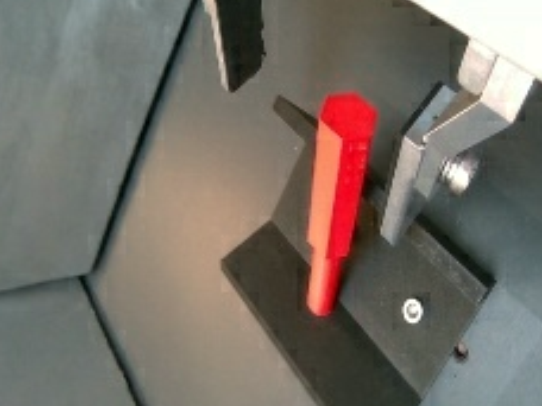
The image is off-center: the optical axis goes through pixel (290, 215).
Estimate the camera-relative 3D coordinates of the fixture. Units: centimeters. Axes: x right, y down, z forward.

4.6, 5.1, 20.2

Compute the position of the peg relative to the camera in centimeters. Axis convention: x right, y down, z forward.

1.9, -0.4, 15.0

